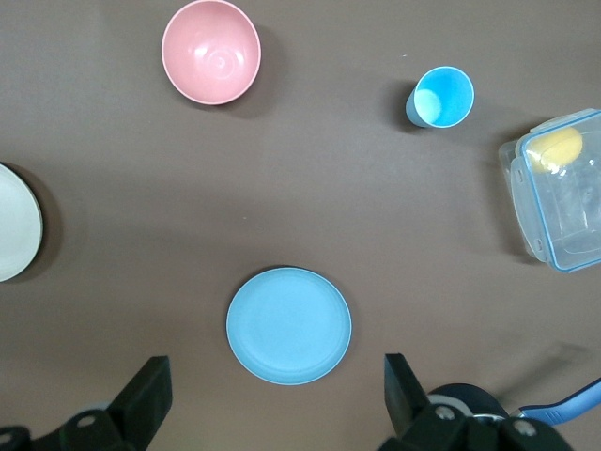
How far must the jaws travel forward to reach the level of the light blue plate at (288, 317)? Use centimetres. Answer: around 42.3 centimetres
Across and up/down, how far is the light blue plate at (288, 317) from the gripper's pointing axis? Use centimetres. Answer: 0.8 centimetres to the left; 13.9 centimetres down
